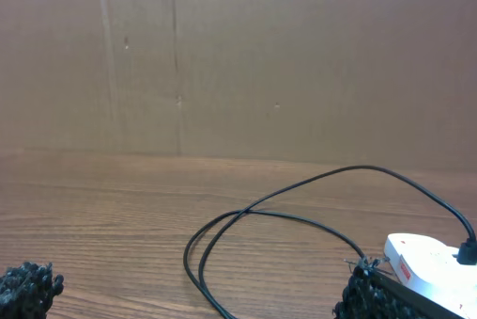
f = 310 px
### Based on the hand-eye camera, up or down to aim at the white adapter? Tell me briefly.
Shift down.

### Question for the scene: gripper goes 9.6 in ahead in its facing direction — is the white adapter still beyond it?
no

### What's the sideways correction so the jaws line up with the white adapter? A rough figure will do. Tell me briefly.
Should be 9 in to the right.

